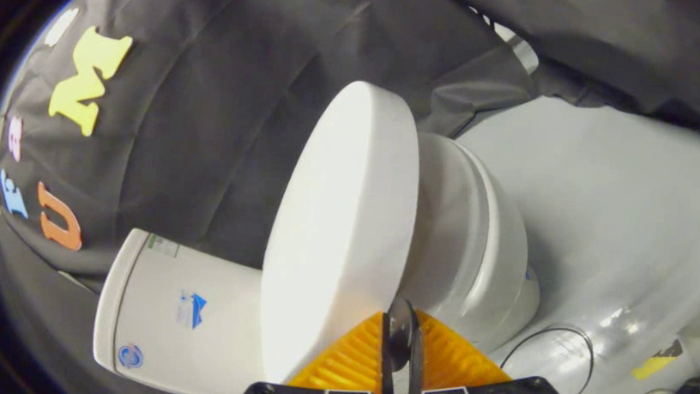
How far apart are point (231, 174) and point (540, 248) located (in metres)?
0.995

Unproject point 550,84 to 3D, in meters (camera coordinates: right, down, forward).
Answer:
(0.655, -0.457, 0.679)

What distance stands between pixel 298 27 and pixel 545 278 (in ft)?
3.455

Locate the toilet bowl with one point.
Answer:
(471, 245)

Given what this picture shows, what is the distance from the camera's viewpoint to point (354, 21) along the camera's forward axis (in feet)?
2.322

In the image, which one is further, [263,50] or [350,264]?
[263,50]

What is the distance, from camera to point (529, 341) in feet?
1.314

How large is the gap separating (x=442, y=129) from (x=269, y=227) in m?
0.829

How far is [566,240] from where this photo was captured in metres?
0.461

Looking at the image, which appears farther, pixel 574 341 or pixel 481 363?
pixel 574 341

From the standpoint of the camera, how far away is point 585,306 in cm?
34.7

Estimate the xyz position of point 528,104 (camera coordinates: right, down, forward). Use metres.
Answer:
(0.619, -0.394, 0.782)

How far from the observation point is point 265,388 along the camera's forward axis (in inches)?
2.58

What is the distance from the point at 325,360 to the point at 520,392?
76 millimetres

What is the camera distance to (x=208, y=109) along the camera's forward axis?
0.784m

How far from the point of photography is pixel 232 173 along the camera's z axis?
942 millimetres

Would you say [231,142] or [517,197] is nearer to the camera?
[517,197]

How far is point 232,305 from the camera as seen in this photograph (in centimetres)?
47.1
